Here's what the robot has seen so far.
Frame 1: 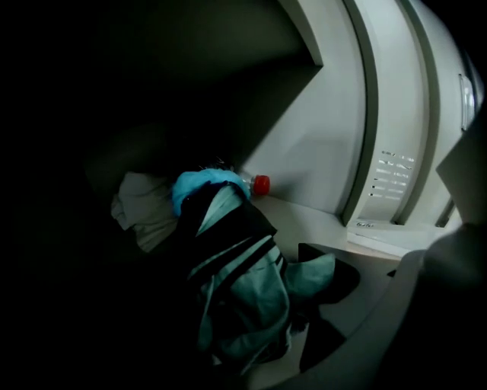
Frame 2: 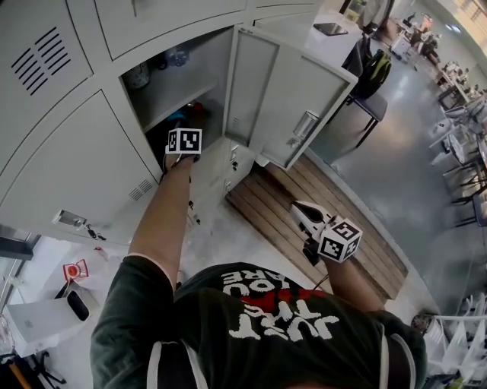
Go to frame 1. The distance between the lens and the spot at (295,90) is 11.1 cm.
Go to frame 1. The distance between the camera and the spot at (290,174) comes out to 16.2 cm.
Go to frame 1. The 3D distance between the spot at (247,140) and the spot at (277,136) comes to 5.0 cm.
